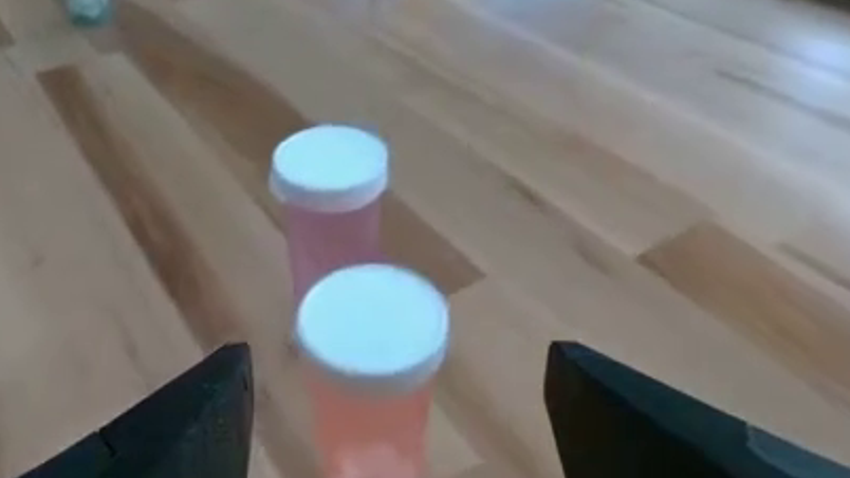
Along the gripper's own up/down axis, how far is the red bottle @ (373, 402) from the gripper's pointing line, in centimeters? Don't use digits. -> Down: one centimetre.
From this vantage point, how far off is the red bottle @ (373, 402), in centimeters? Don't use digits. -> Twelve centimetres.
